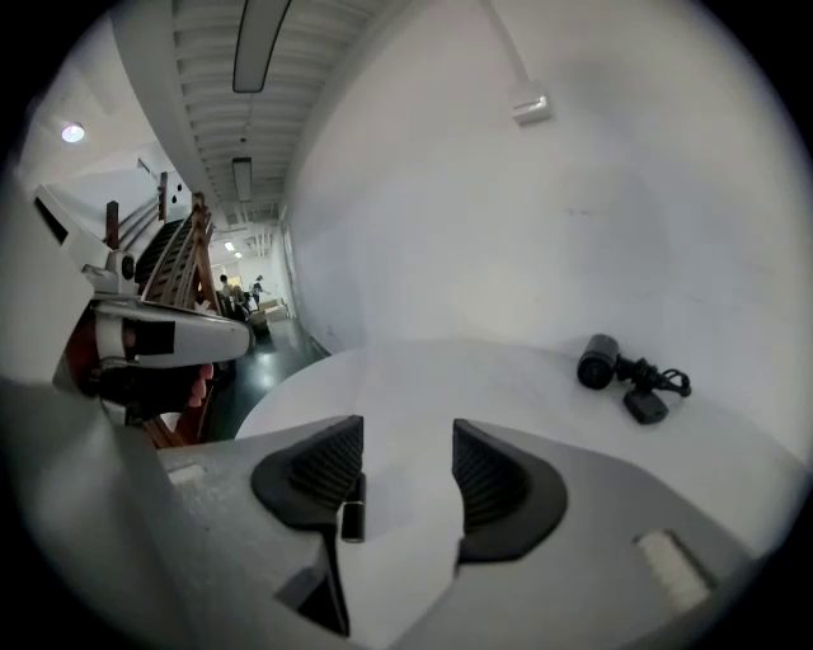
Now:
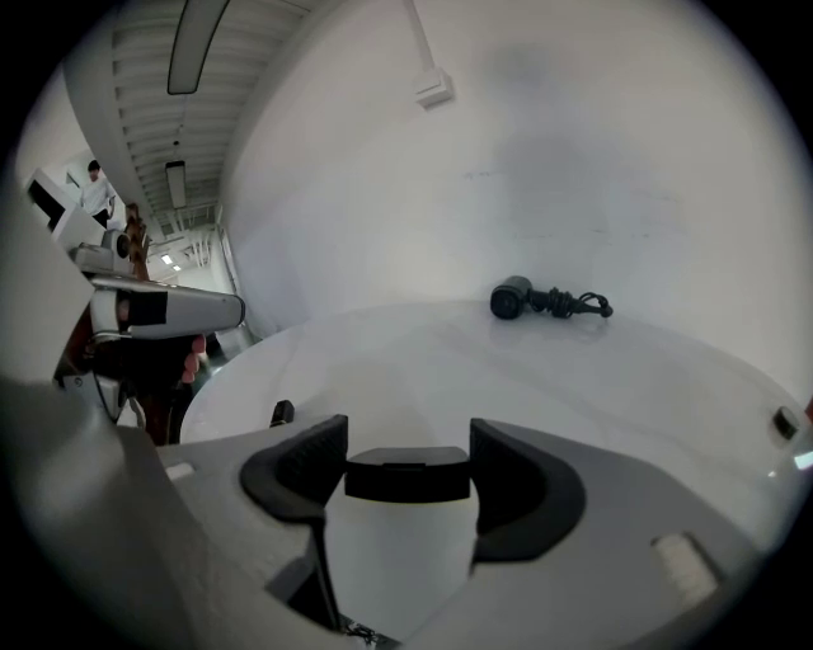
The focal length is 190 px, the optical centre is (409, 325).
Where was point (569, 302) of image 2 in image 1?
[655, 378]
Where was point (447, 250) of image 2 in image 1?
[532, 292]
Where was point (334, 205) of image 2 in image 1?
[407, 220]
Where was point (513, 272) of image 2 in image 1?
[601, 329]
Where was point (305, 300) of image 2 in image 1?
[362, 309]
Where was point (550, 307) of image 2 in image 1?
[635, 380]
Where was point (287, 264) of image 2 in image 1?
[348, 271]
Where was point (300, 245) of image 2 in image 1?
[364, 255]
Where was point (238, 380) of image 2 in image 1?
[295, 408]
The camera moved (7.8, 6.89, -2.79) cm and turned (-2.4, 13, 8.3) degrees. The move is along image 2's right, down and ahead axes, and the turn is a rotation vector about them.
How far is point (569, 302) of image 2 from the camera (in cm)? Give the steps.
In image 1: (655, 378)
Lens distortion: too large to triangulate
Estimated depth ≈ 31.1 cm
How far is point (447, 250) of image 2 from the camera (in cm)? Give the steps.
In image 1: (532, 292)
Lens distortion: too large to triangulate
Estimated depth ≈ 48.8 cm
